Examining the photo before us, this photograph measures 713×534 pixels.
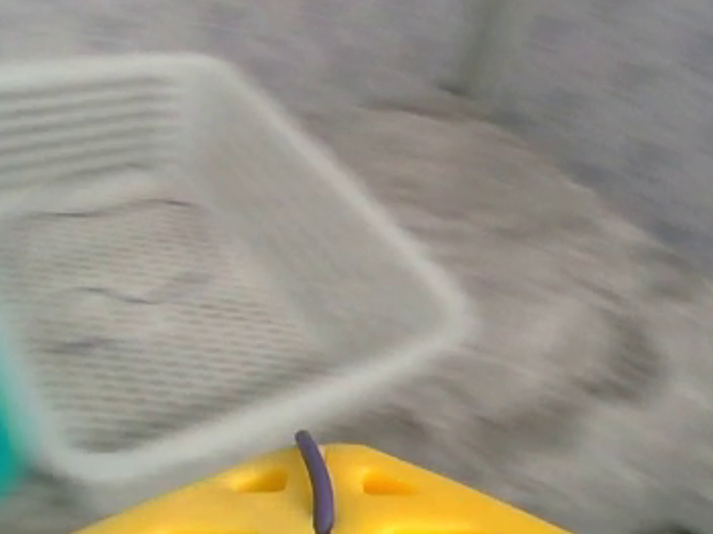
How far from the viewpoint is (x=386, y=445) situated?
52.9cm

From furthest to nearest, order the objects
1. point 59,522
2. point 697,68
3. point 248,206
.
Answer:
1. point 697,68
2. point 248,206
3. point 59,522

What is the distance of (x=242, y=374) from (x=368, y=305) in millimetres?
95

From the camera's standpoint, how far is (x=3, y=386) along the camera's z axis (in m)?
0.36

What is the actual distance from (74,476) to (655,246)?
626 mm

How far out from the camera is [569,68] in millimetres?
906

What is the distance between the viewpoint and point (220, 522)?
0.07m

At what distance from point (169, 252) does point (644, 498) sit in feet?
1.22

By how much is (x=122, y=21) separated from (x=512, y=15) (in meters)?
0.49

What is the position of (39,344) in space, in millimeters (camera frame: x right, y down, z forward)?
(-203, 49, 506)

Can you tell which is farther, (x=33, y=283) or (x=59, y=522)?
(x=33, y=283)

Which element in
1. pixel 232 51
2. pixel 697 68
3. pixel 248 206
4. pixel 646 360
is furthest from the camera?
pixel 697 68

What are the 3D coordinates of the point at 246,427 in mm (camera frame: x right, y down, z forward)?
(-52, 75, 381)

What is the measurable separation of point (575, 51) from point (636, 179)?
0.16 metres

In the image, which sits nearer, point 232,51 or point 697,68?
point 232,51

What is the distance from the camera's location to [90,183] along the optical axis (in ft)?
2.06

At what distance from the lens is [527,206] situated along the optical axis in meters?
0.80

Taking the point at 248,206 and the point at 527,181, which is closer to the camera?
the point at 248,206

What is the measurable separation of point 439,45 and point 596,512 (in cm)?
59.0

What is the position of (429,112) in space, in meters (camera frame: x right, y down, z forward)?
(0.082, -0.175, 0.898)

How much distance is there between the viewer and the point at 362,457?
0.289ft

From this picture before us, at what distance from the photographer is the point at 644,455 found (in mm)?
582

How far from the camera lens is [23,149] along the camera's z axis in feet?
1.91
